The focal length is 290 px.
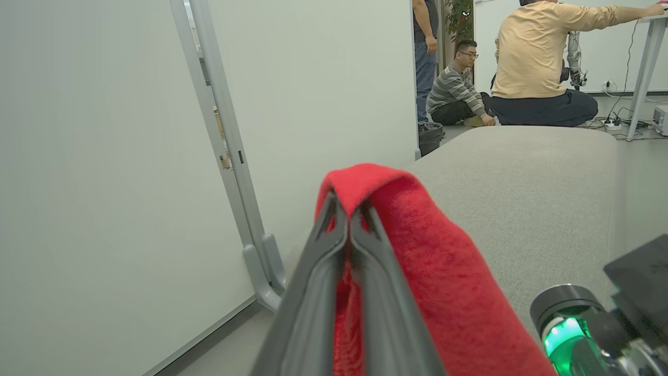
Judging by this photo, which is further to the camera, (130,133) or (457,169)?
(457,169)

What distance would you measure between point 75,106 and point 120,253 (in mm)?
298

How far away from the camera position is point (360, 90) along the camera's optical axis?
1083mm

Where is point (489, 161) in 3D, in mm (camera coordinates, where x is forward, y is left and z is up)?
(797, -433, 73)

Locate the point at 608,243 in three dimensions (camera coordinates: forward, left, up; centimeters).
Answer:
(45.7, -45.1, -9.1)

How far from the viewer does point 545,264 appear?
0.413 metres

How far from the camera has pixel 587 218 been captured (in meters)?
0.507

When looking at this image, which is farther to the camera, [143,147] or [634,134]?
[634,134]

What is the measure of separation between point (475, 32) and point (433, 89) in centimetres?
130.2

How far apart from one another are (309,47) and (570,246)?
2.672 feet

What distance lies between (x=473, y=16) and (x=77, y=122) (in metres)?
3.984

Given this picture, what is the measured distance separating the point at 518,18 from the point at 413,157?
3.562ft

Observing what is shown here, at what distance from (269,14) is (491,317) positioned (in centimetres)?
87.3

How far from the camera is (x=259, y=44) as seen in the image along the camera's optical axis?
764 millimetres

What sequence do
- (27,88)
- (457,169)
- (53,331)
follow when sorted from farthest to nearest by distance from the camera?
(457,169)
(53,331)
(27,88)

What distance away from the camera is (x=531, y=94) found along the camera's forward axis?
1671 mm

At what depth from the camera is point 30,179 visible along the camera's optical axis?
48.4 centimetres

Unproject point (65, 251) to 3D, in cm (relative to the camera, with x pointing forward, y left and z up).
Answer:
(53.4, 50.1, -11.9)

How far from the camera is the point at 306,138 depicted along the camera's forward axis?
92.9cm

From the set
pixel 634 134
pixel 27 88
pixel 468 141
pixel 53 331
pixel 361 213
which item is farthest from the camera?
pixel 634 134

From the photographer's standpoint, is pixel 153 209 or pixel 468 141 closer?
pixel 153 209

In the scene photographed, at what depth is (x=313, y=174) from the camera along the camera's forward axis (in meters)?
0.969

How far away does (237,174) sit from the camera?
77.5cm
